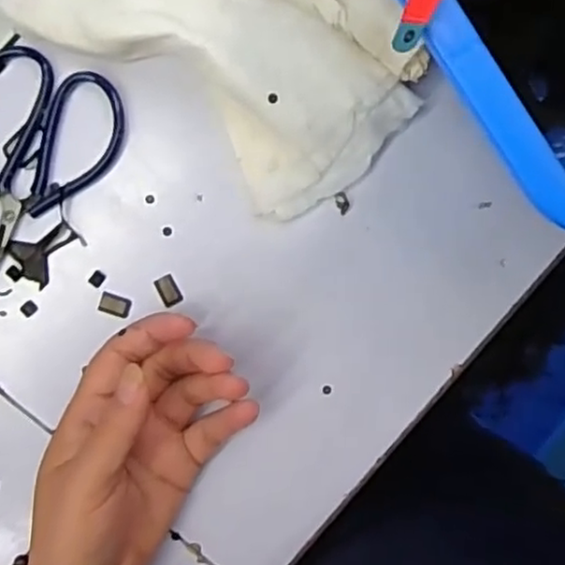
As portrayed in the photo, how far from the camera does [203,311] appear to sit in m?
0.38

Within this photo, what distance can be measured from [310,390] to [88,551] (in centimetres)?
13.9

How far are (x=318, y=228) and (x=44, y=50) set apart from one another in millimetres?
172

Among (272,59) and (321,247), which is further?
(321,247)

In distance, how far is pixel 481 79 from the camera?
26.4 centimetres

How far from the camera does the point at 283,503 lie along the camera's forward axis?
38.6 centimetres

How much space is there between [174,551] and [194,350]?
12.2 centimetres

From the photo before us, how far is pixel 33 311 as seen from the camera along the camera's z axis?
375 mm

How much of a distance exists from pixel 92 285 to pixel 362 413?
0.17m

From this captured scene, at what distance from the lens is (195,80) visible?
365 mm

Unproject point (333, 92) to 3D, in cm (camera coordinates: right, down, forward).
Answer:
(2.6, -9.6, 34.7)

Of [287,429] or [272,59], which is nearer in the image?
[272,59]

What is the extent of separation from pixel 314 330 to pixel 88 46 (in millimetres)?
189

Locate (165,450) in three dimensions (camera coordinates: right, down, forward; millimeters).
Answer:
(-61, 88, 358)

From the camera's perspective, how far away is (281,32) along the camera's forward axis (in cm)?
34.0

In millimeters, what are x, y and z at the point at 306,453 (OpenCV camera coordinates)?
(14, 96, 385)

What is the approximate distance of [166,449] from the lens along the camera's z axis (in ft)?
1.17

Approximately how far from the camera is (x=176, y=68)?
36.7 cm

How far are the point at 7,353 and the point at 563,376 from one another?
94.1 cm

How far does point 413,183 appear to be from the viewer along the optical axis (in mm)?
377
